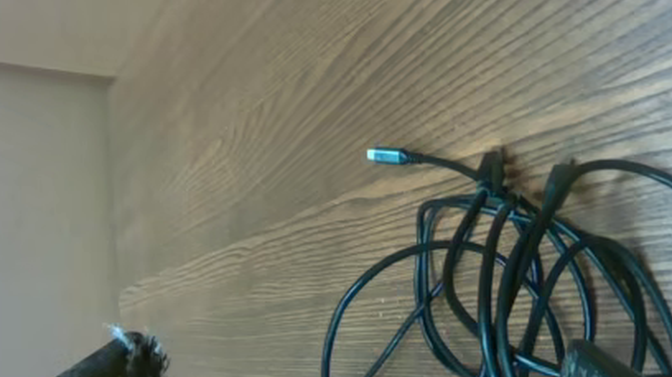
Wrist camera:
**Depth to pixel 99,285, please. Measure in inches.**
36.5in

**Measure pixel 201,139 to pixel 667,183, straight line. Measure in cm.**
53.8cm

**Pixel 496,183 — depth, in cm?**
29.0cm

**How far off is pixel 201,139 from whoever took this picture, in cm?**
66.3cm

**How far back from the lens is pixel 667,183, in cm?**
22.5cm

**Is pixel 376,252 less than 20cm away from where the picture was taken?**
No

